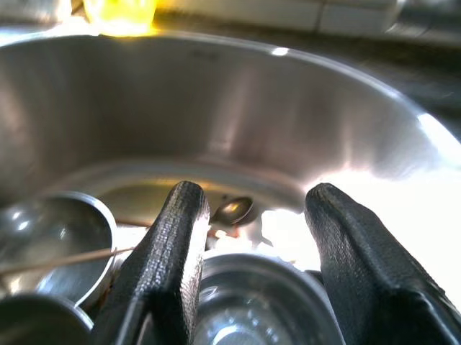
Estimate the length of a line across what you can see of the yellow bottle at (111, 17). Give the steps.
Physical size ≈ 7.1 cm
Opposite edges: (88, 17), (153, 17)
Size in the image = 153 - 88 = 65 px
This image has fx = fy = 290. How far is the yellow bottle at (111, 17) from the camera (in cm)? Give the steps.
Distance from the camera = focal length · physical size / size in the image = 290 · 7.1 / 65 = 31.7 cm
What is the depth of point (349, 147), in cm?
31.1
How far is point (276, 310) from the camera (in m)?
0.26
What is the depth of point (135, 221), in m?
0.37
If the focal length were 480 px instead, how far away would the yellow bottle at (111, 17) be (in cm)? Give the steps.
Distance from the camera = focal length · physical size / size in the image = 480 · 7.1 / 65 = 52.4 cm
